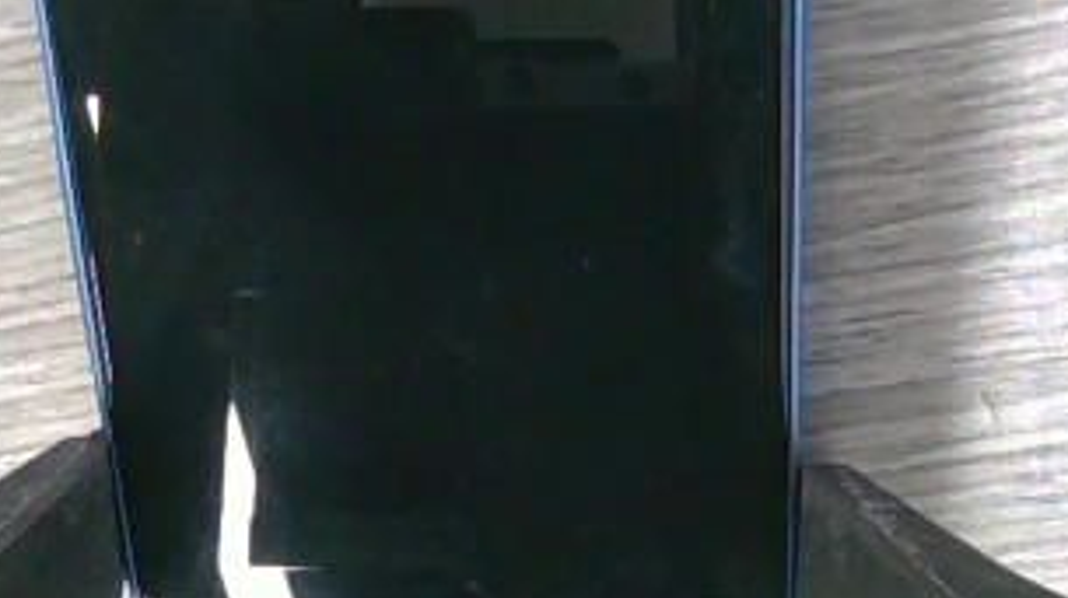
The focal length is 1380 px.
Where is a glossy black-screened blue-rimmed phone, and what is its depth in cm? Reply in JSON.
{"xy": [407, 120], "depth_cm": 12.9}
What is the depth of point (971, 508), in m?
0.149
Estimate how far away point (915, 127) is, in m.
0.135
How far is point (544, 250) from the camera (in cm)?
13.2
